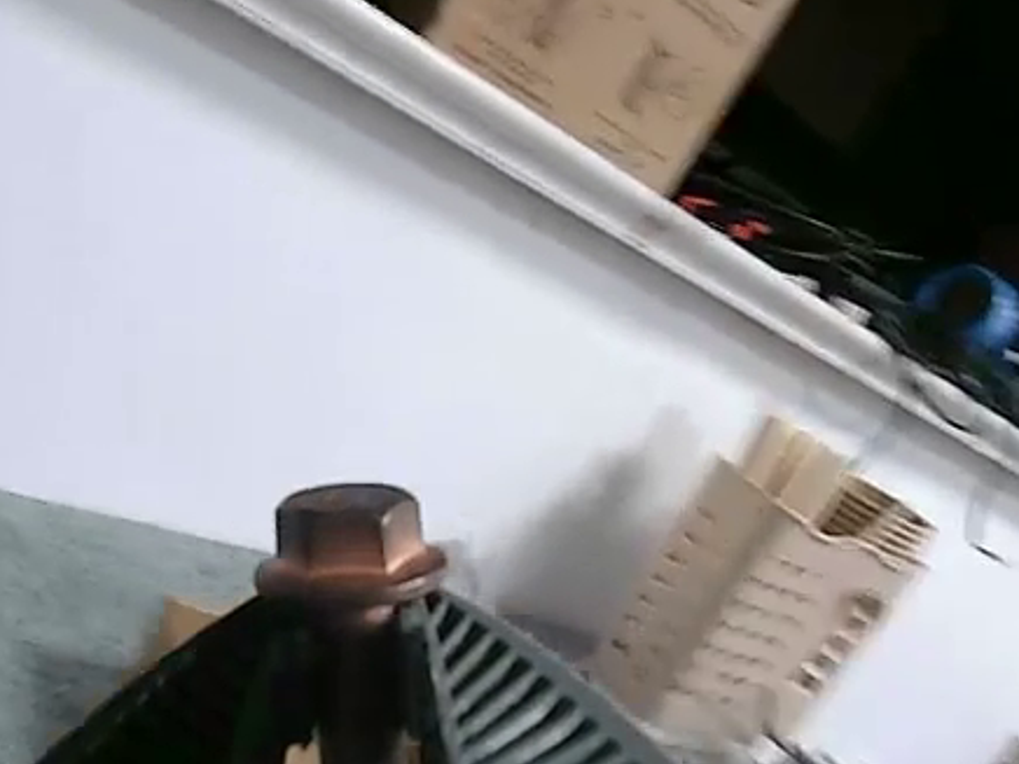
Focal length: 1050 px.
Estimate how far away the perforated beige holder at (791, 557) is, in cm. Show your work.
Actual size ≈ 12.0 cm
Edge pixels: (670, 536), (845, 665)
Size in pixels = √((845 − 670)² + (665 − 536)²) = 217 px
Distance = focal length × actual size ÷ size in pixels = 1050 × 12.0 ÷ 217 = 58.1 cm
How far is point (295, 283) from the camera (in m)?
0.504
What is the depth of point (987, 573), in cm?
79.3
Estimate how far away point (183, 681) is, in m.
0.109
